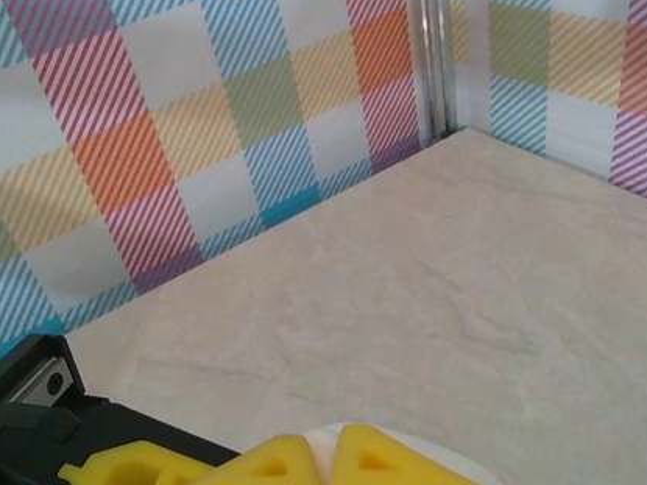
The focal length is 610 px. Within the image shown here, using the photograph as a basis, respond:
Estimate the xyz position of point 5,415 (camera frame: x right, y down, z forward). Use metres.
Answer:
(-0.071, 0.038, 0.134)

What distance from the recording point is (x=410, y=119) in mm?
845

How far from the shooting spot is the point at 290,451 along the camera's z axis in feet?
0.274

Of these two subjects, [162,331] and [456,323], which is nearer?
[456,323]

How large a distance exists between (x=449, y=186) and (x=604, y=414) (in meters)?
0.335

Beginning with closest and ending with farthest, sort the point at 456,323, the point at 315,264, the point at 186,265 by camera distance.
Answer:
the point at 456,323, the point at 315,264, the point at 186,265

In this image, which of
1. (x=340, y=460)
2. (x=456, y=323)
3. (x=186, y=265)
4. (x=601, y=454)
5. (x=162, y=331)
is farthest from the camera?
(x=186, y=265)

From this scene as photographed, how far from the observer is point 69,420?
13.4 cm

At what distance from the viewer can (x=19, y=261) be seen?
61.8 centimetres

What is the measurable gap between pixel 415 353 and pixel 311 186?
1.103 feet

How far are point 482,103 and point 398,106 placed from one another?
10.9 cm

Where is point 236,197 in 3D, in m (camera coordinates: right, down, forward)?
(-0.105, -0.054, 0.735)

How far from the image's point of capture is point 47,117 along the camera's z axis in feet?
1.890

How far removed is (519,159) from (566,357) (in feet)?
1.020

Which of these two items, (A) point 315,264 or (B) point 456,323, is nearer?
(B) point 456,323

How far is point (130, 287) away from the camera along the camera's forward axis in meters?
0.705

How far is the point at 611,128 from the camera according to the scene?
643 mm

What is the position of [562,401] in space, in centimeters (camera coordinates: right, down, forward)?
(17.6, 11.7, 45.3)

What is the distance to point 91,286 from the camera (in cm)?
67.5

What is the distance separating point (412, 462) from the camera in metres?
0.079

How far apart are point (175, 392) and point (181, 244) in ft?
0.761

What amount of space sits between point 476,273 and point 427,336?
0.091 m

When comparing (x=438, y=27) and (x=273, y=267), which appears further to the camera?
(x=438, y=27)
